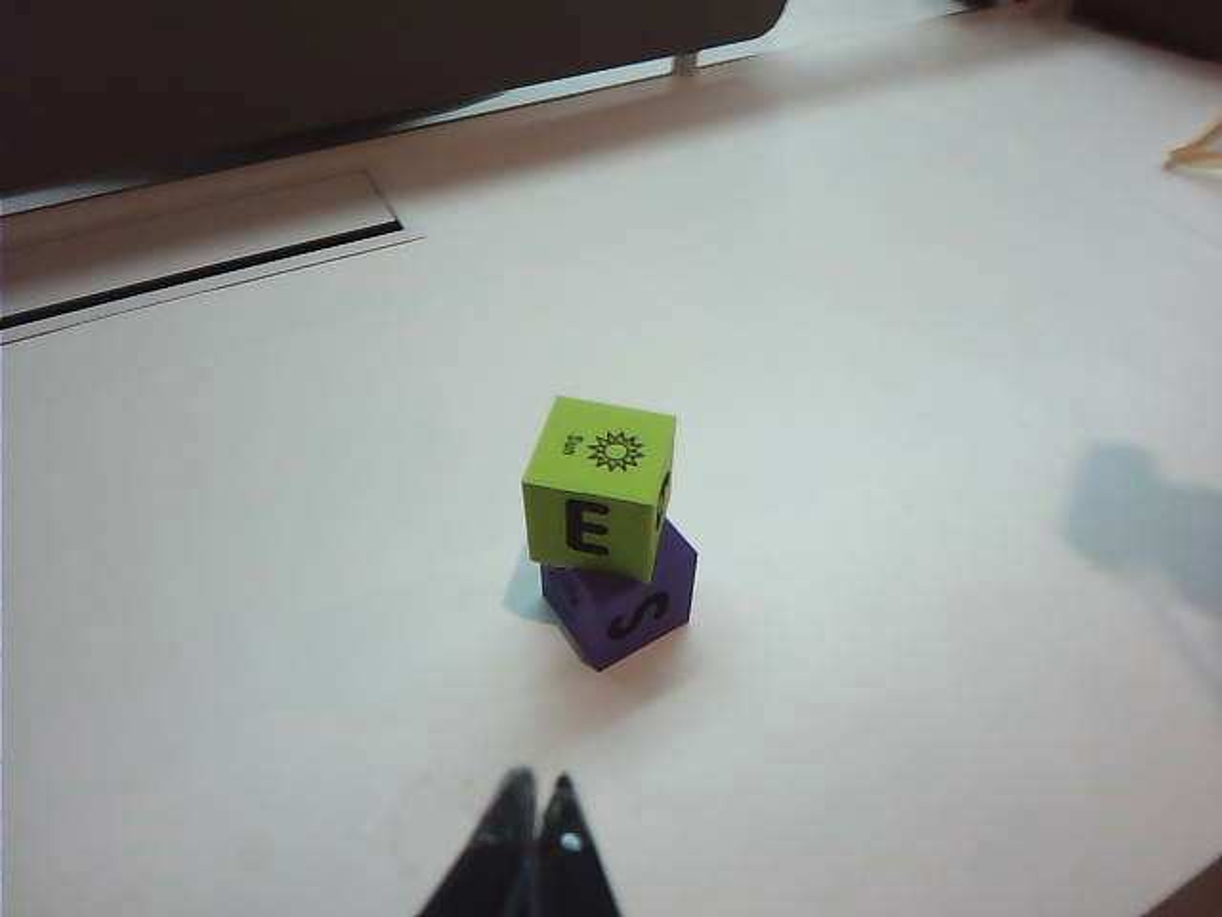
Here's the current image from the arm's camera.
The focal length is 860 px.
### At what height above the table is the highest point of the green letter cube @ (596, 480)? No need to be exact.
Measured up from the table, the highest point of the green letter cube @ (596, 480) is at 0.10 m.

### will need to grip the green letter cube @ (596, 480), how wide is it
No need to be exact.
To fit around the green letter cube @ (596, 480), the fingers should spread 0.05 m.

